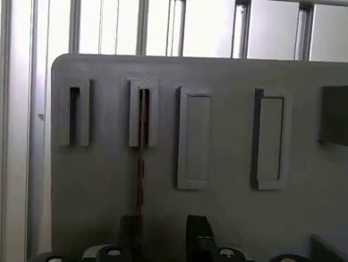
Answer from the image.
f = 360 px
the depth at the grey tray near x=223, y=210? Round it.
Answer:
About 9 in.
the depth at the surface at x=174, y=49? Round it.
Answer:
About 8 in.
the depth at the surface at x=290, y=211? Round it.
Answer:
About 9 in.
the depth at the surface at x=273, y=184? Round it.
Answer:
About 8 in.
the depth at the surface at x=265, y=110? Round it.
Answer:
About 8 in.
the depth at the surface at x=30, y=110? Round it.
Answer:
About 8 in.
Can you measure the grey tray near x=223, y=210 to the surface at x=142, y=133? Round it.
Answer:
Close to 3 in.
